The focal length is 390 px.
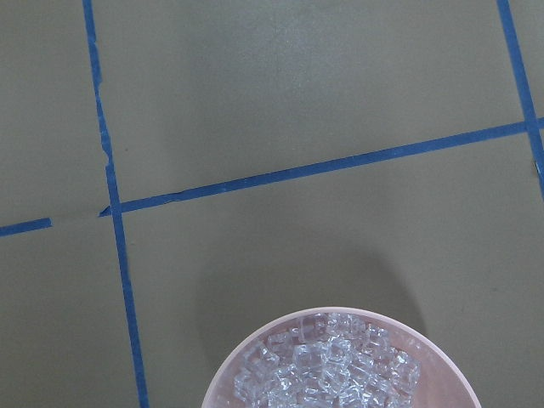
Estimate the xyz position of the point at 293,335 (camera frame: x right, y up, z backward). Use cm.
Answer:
(1.7, -10.8, -31.9)

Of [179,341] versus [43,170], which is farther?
[43,170]

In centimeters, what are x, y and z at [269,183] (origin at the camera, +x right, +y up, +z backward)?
(-0.4, 1.9, -38.3)

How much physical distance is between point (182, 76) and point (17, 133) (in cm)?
18.9

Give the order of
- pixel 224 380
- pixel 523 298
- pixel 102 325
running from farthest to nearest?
1. pixel 102 325
2. pixel 523 298
3. pixel 224 380

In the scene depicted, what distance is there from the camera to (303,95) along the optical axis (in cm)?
38.3

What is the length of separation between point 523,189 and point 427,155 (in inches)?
3.52

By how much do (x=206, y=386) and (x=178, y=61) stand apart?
0.323 metres

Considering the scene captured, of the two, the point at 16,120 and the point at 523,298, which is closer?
the point at 523,298

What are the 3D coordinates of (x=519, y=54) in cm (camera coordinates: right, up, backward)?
(22.8, 13.7, -36.2)

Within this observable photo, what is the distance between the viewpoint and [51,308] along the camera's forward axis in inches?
15.86

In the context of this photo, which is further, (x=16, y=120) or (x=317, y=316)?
(x=16, y=120)

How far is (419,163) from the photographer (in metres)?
0.367

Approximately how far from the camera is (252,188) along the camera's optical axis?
0.384m

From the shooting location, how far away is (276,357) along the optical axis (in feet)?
1.044

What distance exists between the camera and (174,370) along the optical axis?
384 millimetres

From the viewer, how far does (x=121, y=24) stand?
411 millimetres

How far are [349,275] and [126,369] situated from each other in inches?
9.42

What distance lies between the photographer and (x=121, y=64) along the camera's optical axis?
408 millimetres

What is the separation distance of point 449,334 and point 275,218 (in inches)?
7.46

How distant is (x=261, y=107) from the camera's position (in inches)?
15.26

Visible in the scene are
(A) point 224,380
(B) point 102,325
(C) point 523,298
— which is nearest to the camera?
(A) point 224,380

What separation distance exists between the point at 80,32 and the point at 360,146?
317 millimetres
